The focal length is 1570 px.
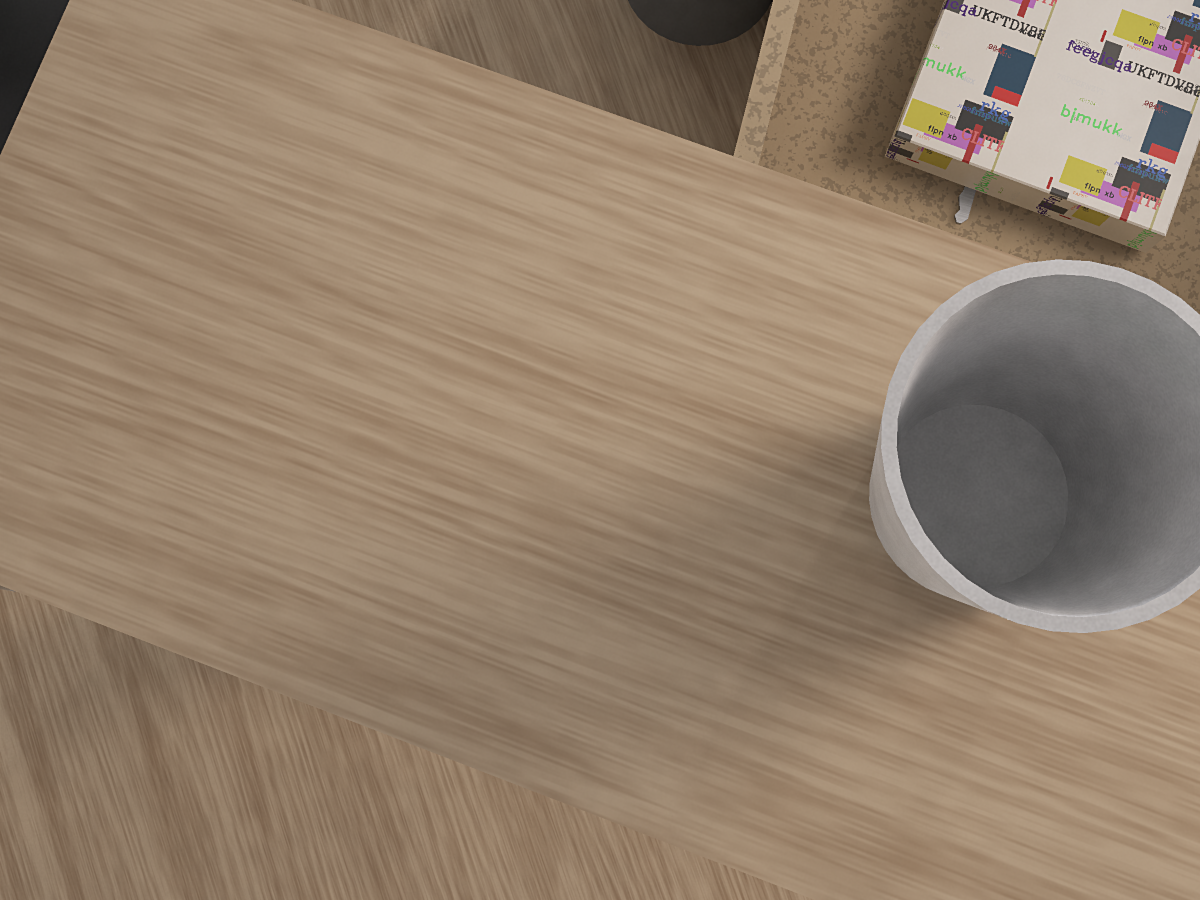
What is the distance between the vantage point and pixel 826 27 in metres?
0.73

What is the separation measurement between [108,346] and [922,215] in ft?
1.41

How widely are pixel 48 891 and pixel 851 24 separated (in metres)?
0.53

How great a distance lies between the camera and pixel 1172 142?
689 mm

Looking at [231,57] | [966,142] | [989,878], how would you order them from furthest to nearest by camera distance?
[966,142], [231,57], [989,878]

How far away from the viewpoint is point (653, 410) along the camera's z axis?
0.39m

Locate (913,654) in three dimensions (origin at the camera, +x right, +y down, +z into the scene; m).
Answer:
(0.076, 0.050, 0.383)

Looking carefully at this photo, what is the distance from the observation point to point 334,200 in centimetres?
40.3

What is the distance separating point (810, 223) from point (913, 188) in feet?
1.11

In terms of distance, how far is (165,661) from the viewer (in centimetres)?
69.7

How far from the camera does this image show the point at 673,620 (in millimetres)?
385

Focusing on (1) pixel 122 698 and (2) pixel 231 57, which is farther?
(1) pixel 122 698

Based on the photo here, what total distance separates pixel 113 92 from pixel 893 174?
16.12 inches

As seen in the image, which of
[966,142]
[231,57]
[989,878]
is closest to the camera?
[989,878]

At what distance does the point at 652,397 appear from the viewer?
0.39m

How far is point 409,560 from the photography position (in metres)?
0.39

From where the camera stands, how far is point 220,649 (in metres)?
0.39

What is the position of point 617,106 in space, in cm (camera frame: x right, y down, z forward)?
(0.8, -16.0, 73.2)

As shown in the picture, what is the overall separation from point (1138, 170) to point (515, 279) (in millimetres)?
395

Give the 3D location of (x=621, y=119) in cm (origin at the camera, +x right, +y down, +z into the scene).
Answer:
(0.6, -8.5, 40.5)

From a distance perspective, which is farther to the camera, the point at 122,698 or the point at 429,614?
the point at 122,698

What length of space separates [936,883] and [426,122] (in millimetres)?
228
